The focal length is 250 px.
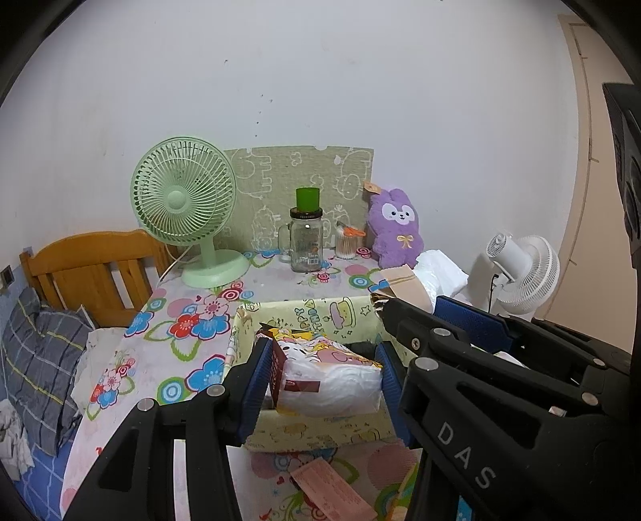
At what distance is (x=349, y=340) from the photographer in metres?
0.334

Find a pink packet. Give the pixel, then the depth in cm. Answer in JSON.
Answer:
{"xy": [333, 491], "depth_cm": 17.5}

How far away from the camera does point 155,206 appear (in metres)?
0.361

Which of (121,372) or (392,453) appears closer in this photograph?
(392,453)

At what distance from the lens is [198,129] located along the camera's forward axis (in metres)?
0.483

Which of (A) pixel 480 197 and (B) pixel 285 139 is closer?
(B) pixel 285 139

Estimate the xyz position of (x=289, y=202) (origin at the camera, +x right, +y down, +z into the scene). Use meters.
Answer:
(-0.088, -0.205, 0.626)

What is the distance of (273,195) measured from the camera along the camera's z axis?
0.610m

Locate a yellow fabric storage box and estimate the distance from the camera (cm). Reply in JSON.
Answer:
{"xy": [321, 317], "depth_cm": 31.2}

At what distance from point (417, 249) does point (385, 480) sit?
51.3 cm

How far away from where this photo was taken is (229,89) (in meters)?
0.444

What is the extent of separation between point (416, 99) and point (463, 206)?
371 mm

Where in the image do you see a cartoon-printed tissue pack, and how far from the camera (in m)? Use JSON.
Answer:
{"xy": [327, 381], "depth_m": 0.085}

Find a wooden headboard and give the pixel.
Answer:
[88, 273]

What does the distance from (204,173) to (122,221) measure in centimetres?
44.4

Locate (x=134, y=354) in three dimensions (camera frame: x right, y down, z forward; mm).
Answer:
(-321, 126, 317)

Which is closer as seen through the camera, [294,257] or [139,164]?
[139,164]

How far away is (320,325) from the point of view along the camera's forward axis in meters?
0.317

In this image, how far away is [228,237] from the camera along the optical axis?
2.121 feet

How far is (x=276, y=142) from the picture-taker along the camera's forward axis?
540 millimetres

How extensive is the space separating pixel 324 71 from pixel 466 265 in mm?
788
